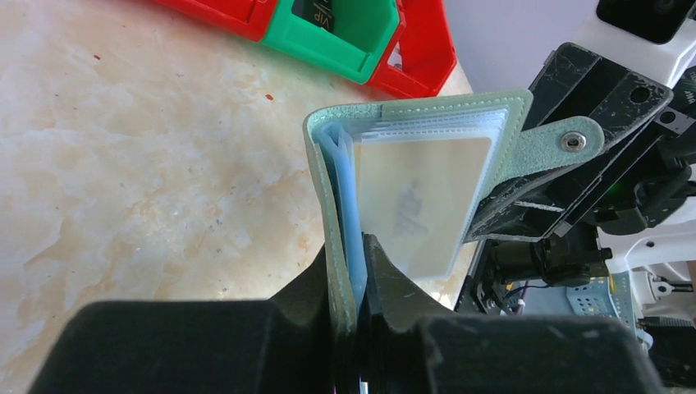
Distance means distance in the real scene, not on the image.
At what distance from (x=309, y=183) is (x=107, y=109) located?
0.155 metres

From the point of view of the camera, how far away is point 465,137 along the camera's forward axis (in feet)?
0.451

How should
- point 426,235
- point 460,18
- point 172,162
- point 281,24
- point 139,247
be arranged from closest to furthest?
point 426,235, point 139,247, point 172,162, point 281,24, point 460,18

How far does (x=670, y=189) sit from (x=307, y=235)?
0.288 m

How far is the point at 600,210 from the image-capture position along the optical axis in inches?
11.55

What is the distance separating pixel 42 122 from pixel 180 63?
0.094 m

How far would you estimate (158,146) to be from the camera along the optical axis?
0.735ft

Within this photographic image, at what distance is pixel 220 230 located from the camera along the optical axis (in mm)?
241

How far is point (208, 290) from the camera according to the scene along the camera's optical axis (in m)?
0.226

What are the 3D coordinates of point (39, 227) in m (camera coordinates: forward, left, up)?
(0.173, 0.155, -0.015)

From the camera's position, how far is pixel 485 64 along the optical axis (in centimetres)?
69.0

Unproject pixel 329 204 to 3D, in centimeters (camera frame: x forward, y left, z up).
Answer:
(9.8, 0.7, -0.2)

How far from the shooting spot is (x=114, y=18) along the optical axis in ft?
0.727

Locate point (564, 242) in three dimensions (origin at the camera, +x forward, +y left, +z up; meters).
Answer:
(0.450, -0.269, -0.058)

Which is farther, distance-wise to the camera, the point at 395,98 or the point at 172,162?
the point at 395,98

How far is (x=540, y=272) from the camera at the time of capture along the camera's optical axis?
485 millimetres

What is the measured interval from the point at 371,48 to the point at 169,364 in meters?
0.350

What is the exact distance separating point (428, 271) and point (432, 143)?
0.080 metres

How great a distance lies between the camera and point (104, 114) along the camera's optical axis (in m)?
0.205

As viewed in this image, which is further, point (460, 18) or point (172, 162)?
point (460, 18)

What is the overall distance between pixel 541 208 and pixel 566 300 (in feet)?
2.345

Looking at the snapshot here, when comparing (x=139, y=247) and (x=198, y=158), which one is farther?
(x=198, y=158)

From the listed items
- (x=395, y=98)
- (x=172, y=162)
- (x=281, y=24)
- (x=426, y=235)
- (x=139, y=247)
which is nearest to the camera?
(x=426, y=235)
